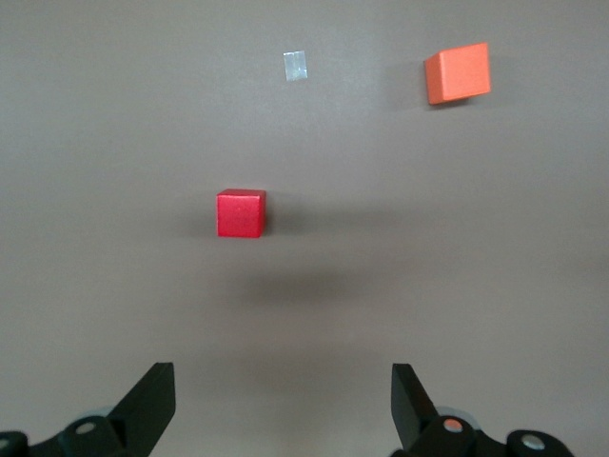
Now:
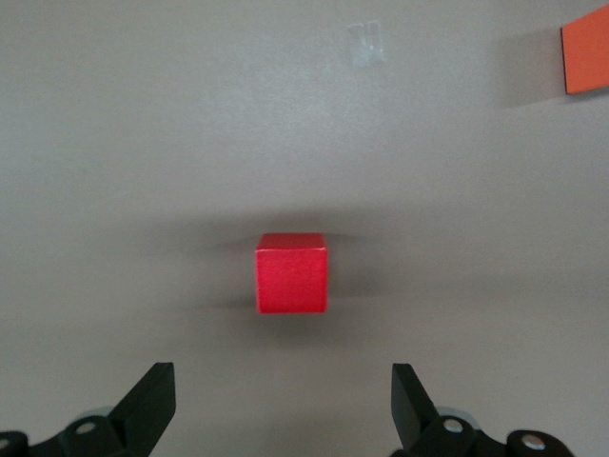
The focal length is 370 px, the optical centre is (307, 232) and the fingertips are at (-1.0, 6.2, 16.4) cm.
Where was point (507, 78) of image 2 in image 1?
[388, 92]
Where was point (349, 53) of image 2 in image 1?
[284, 72]
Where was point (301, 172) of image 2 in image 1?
[252, 149]
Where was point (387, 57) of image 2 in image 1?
[309, 75]
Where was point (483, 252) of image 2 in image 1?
[373, 208]
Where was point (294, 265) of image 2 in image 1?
[240, 206]
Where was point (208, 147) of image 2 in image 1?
[191, 129]
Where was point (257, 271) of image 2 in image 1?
[217, 209]
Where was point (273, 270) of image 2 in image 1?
[227, 209]
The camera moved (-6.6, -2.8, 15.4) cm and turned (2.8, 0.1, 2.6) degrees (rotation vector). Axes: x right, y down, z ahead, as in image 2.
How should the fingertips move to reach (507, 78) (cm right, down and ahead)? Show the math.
In image 1: (388, 92)
Lens distortion: small
Corrected for the turn = (388, 92) rotated by (-2.8, -0.1, -2.6) degrees = (380, 109)
Disparity in x = 380 - 507 = -127 px
Pixels from centre = 380 - 307 = 73 px
Depth = (focal length · move right - pixels from centre · move ahead) / disparity = (370 · (-6.6) - 73 · 15.4) / (-127) = (-2442 - 1124.2) / (-127) = -3566.2 / (-127) = 28.1 cm
Right of the camera ≈ 15.4 cm
Down from the camera ≈ -11.8 cm
From the fingertips = (right, down, depth) - fingertips = (15.4, -11.8, 28.1) - (-1.0, 6.2, 16.4) = (16.4, -18.0, 11.7) cm
Between the fingers? no
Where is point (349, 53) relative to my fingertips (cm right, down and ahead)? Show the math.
In image 1: (284, 72)
Lens distortion: small
Corrected for the turn = (284, 72) rotated by (-2.8, -0.1, -2.6) degrees = (277, 94)
Disparity in x = 277 - 349 = -72 px
Pixels from centre = 277 - 307 = -30 px
Depth = (focal length · move right - pixels from centre · move ahead) / disparity = (370 · (-6.6) - (-30) · 15.4) / (-72) = (-2442 - (-462)) / (-72) = -1980 / (-72) = 27.5 cm
Right of the camera = (x - centre x) · depth / focal length = (349 - 307) · 27.5 / 370 = 3.1 cm
Down from the camera = (y - centre y) · depth / focal length = (53 - 232) · 27.5 / 370 = -13.3 cm
From the fingertips = (right, down, depth) - fingertips = (3.1, -13.3, 27.5) - (-1.0, 6.2, 16.4) = (4.1, -19.5, 11.1) cm
Between the fingers? no
